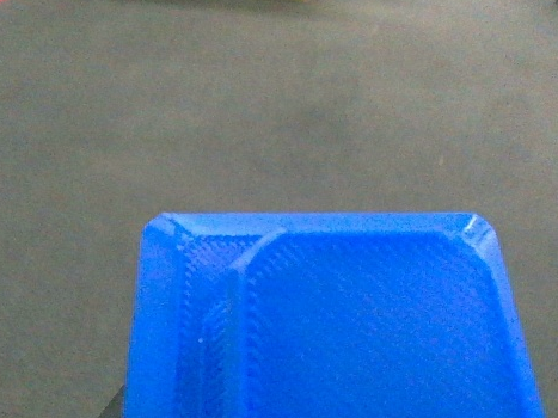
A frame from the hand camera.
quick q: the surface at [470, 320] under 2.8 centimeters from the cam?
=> No.
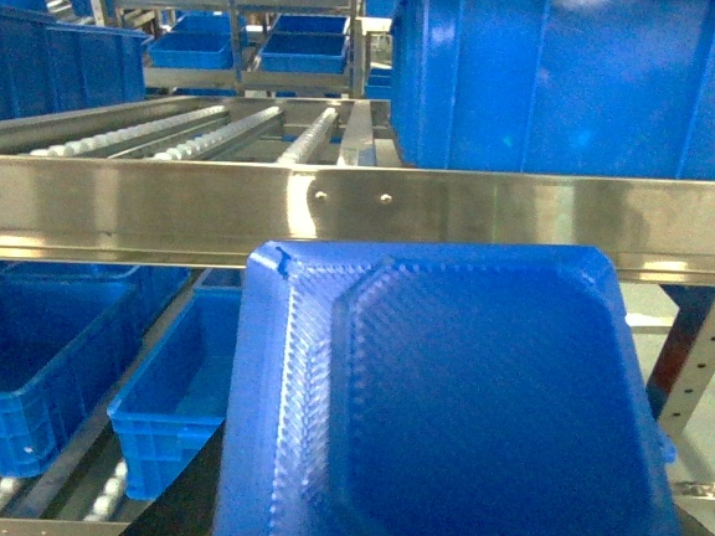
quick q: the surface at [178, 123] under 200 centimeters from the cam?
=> Yes.
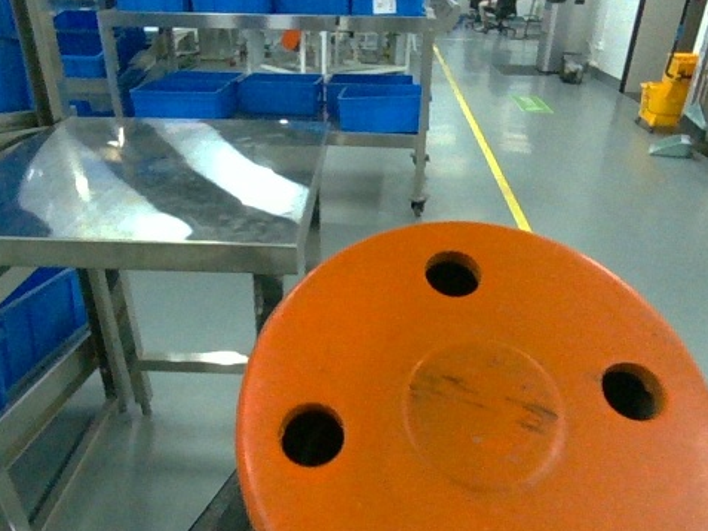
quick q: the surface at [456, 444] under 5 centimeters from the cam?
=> No.
